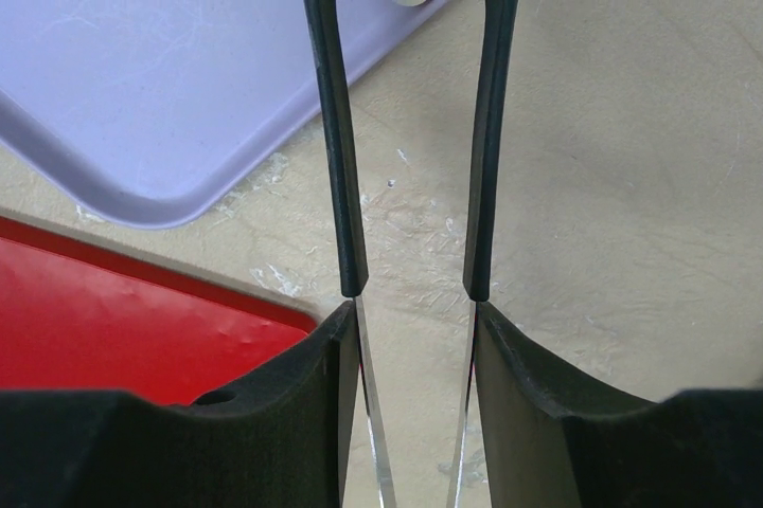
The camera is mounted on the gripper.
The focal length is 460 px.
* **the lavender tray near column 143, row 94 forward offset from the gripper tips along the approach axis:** 7 centimetres
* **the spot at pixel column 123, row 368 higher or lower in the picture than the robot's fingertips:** lower
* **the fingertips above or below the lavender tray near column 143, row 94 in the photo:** below
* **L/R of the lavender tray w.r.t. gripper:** left
